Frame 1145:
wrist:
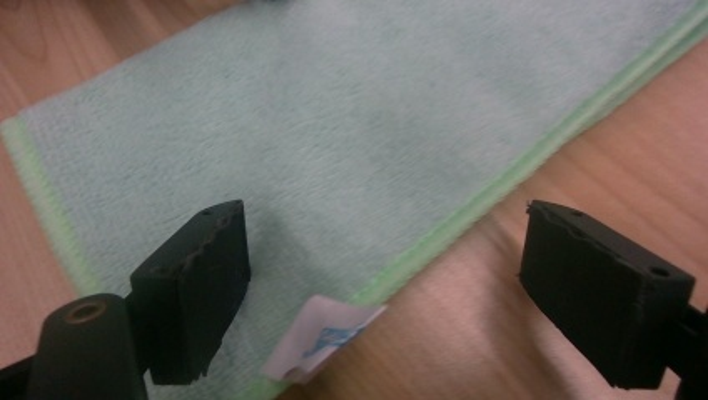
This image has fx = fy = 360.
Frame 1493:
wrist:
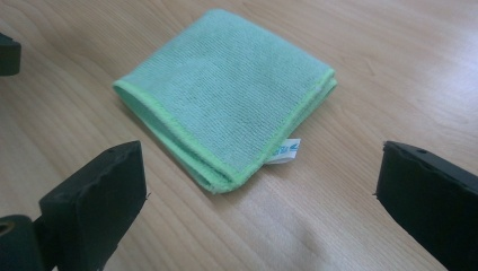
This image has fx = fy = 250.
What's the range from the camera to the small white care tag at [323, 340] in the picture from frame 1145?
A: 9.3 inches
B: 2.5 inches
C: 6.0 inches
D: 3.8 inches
D
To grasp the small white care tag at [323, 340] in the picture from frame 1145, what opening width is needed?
0.6 inches
